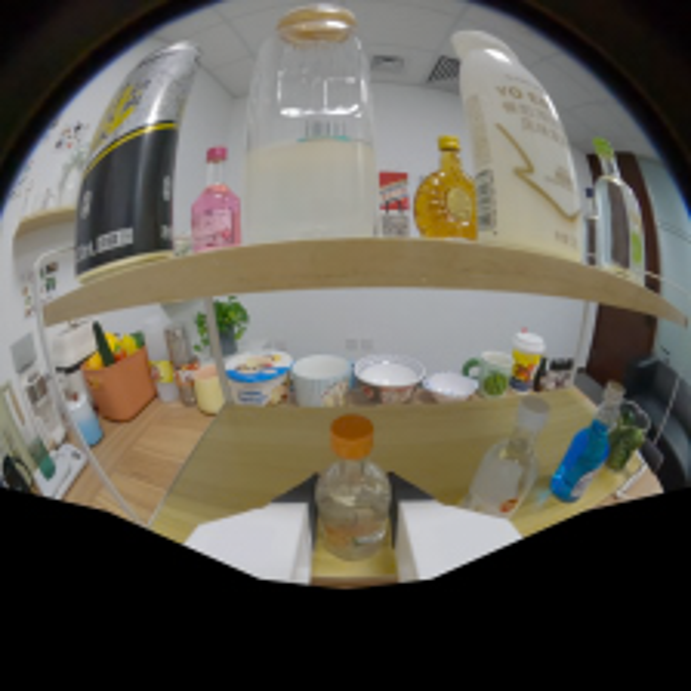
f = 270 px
**Question:** More than 30 cm between the camera and pixel (x=377, y=464)?
**Answer:** no

**Question:** How far back from the lens is pixel (x=195, y=492)? Tell me briefly.
**Answer:** The camera sees pixel (x=195, y=492) at a depth of 17.0 cm.

**Question:** Camera distance of pixel (x=208, y=202)? Tell me briefly.
**Answer:** In camera coordinates, pixel (x=208, y=202) has a depth of 16.1 cm.

**Question:** Work out how far pixel (x=294, y=322) is from the camera's viewpoint. Tell me briefly.
**Answer:** The z-distance from the camera to pixel (x=294, y=322) is 196.1 cm.

**Question:** Tell me if pixel (x=439, y=131) is nearer to the camera than 77 cm.
**Answer:** no

**Question:** Relative to the camera, is pixel (x=229, y=448) nearer than pixel (x=158, y=492)?
**Answer:** yes

